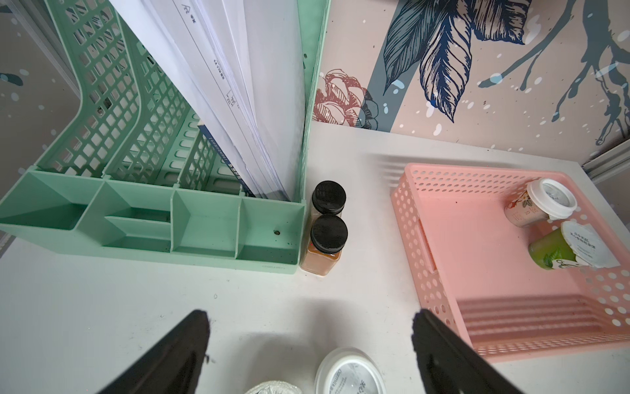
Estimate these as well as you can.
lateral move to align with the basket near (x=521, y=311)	0.334 m right
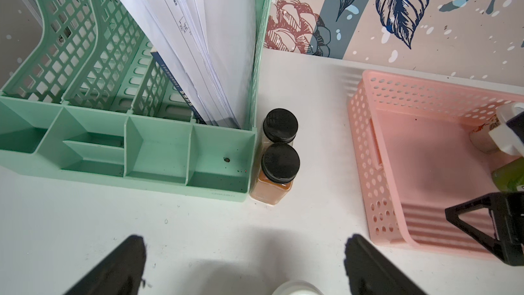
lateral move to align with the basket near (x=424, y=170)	0.309 m right
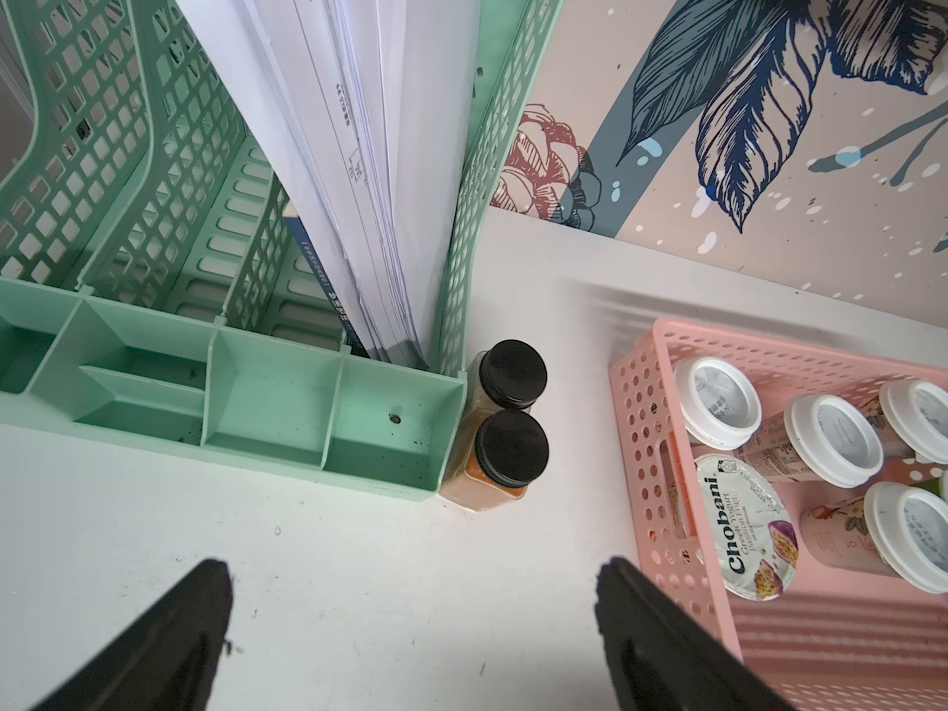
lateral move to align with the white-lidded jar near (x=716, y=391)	0.248 m right
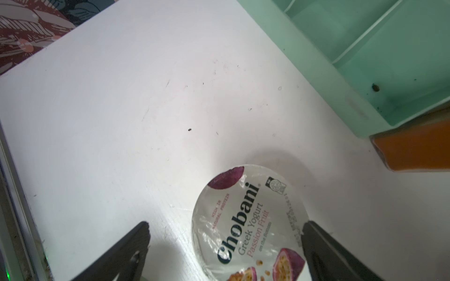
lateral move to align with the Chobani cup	0.021 m right
